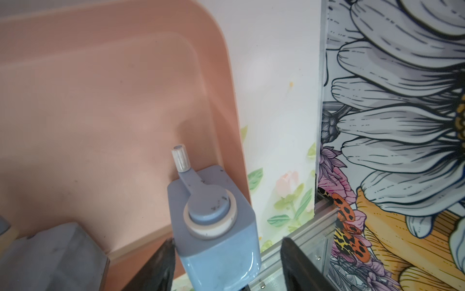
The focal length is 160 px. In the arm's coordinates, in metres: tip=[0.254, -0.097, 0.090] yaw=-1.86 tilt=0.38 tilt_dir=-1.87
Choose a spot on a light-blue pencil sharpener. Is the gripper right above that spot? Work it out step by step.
Light-blue pencil sharpener: at (213, 222)
Spot straight below the gripper: (226, 235)
Error right in the picture ≈ -0.005 m
Error up in the picture ≈ 0.007 m
Picture right, in the arm's axes = (cos(yaw), sin(yaw)) = (cos(-1.86), sin(-1.86)) = (-0.285, -0.958)
Picture up, in the arm's axes = (-sin(yaw), cos(yaw)) = (0.958, -0.285)
Move = error right * picture right + error up * picture up = -0.005 * (-0.285, -0.958) + 0.007 * (0.958, -0.285) = (0.008, 0.003) m
Goal = tip + move = (0.254, -0.097) + (0.008, 0.003) = (0.262, -0.094) m
Length of the move = sqrt(0.008^2 + 0.003^2) = 0.009 m
Lined up (within 0.02 m)? 0.009 < 0.02, so yes
